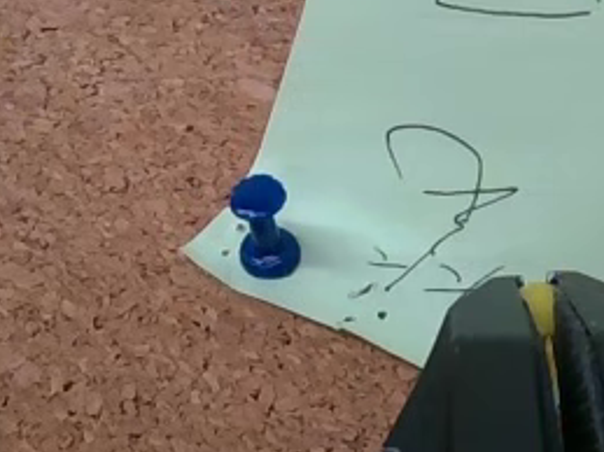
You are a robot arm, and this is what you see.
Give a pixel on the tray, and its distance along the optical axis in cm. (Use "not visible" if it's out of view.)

not visible

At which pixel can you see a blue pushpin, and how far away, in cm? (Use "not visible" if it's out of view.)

[264, 234], 11 cm

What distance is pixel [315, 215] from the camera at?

Its depth is about 12 cm.

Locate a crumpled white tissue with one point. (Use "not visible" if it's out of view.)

not visible

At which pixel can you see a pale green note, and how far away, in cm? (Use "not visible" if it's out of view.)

[525, 61], 11 cm

